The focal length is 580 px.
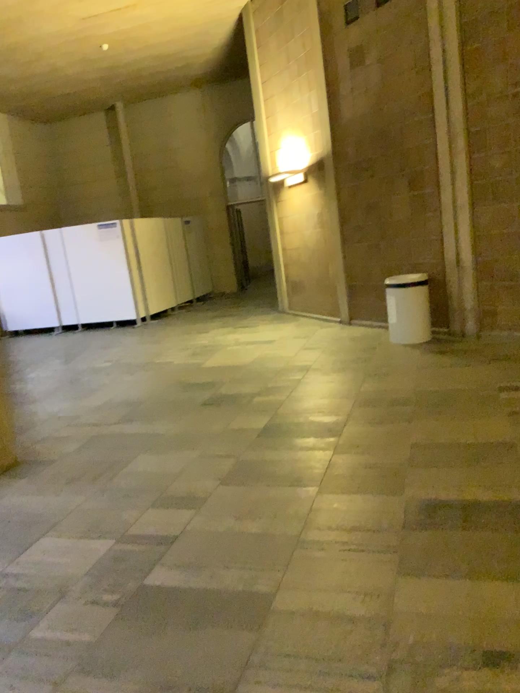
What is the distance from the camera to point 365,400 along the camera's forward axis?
4.55 metres

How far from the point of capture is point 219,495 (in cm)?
321

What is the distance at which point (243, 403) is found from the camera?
16.0ft

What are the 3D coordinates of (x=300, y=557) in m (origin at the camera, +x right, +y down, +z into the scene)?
(0.18, 0.95, 2.50)

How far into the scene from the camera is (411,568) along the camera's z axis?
7.58 feet

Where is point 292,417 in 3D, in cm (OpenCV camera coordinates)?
(26, 59, 439)

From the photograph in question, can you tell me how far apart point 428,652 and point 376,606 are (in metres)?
0.27

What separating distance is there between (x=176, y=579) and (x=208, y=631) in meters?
0.39

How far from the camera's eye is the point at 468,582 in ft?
7.17

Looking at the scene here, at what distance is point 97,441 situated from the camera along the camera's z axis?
4348 mm

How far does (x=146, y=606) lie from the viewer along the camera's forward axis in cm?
230

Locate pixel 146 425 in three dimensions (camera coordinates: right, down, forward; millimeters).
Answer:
(-896, 686, 4602)

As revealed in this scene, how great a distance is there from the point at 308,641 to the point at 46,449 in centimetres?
289

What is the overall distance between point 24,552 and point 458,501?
7.02 feet

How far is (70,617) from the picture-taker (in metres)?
2.29

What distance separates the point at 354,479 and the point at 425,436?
2.47 ft

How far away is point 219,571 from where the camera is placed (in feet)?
8.13

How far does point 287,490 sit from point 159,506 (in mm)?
704
